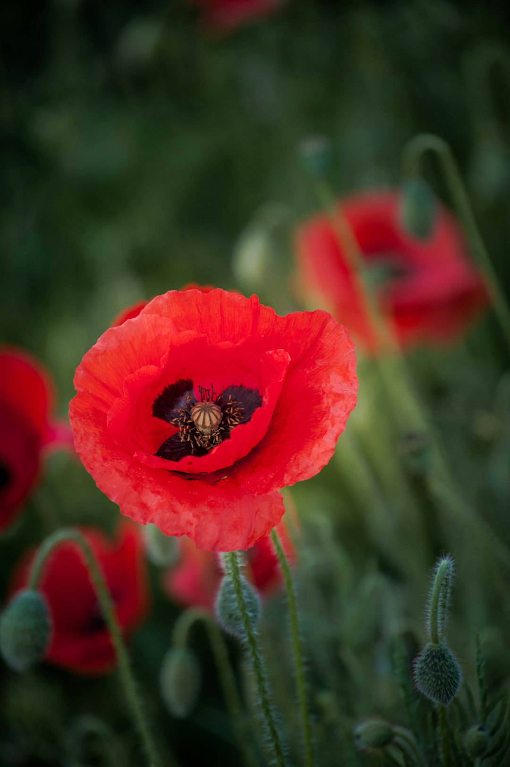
1. Estimate, in the real 3D scene, the distance from the red poppy flower at 210,412 to the black marking on petal at 178,449. Tell me briefly.
1.8 centimetres
2. Any idea how far the green seed pod at 180,681 is from the dark purple flower center at 201,416? Tell me briefly.
Straight line: 9.7 centimetres.
3. Can you estimate how wide the red poppy flower at 210,412 actually is? Tell me briefly.
About 6.3 centimetres.
4. checking depth order, the black marking on petal at 178,449 or the green seed pod at 180,681 nearer the camera? Answer in a sentence.
The black marking on petal is closer to the camera.
